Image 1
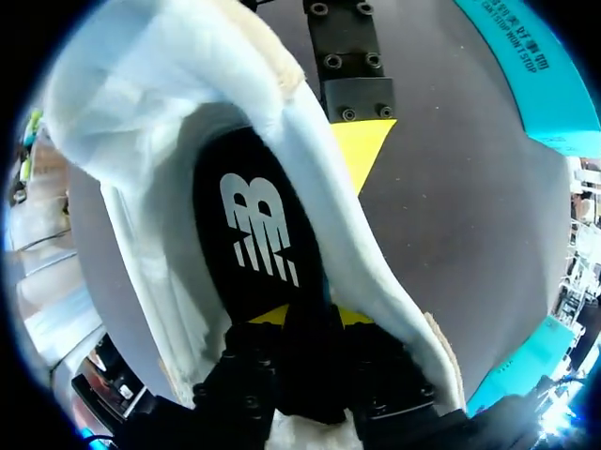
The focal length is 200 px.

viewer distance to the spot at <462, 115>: 11.3 cm.
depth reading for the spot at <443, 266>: 13.5 cm.
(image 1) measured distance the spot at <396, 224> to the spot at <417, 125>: 7.6 cm.
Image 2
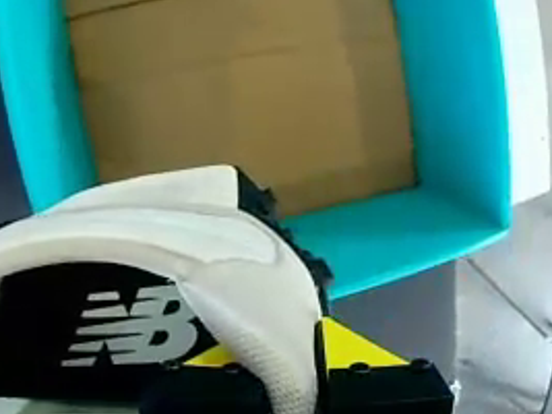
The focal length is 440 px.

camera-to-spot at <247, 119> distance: 36.2 cm.
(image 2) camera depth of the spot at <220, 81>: 34.9 cm.
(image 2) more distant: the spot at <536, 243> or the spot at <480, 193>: The spot at <536, 243>.
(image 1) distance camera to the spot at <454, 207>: 12.7 cm.
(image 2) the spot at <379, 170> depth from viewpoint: 39.6 cm.
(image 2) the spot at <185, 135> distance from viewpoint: 35.7 cm.
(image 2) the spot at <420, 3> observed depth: 30.9 cm.
